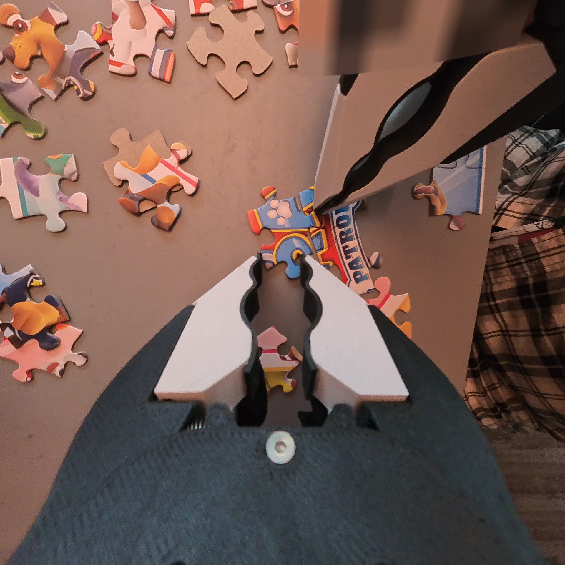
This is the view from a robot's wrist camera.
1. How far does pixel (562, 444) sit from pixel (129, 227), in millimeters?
1917 mm.
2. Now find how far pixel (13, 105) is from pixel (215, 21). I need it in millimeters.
122 mm.
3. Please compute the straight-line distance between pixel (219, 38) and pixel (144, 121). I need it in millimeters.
66 mm.
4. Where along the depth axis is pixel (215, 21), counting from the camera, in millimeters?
137 mm.
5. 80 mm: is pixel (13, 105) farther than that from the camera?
Yes.
